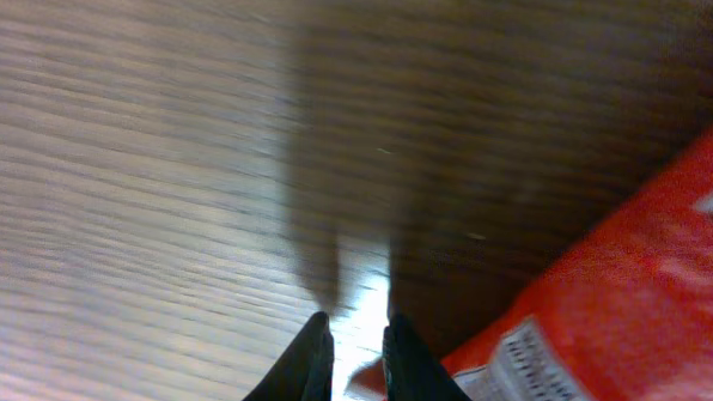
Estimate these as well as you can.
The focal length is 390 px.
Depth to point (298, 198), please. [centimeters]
9.2
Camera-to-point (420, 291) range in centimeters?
9.6
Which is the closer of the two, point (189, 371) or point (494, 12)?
point (494, 12)
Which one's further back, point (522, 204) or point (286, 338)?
point (286, 338)
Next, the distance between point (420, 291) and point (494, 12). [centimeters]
6.3
